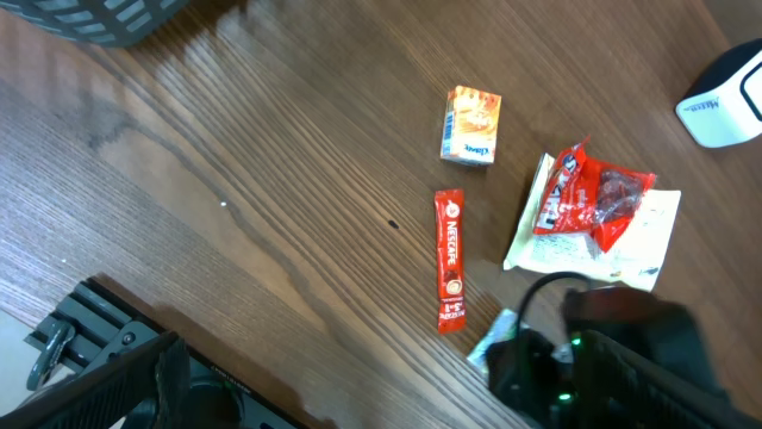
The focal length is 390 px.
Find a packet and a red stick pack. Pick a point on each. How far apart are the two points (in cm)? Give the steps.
Packet: pixel (597, 190), depth ≈ 39.6 cm
Red stick pack: pixel (448, 198), depth ≈ 41.3 cm
Difference in the image plane ≈ 15.1 cm
Depth difference = 41.3 - 39.6 = 1.7 cm
Distance = sqrt(difference in the image plane^2 + depth difference^2) = sqrt(15.1^2 + 1.7^2) = 15.2 cm
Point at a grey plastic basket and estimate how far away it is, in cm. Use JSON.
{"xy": [110, 23], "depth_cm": 26.8}
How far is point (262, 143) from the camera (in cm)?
36.5
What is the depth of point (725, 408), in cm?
6.0
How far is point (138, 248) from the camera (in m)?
0.339
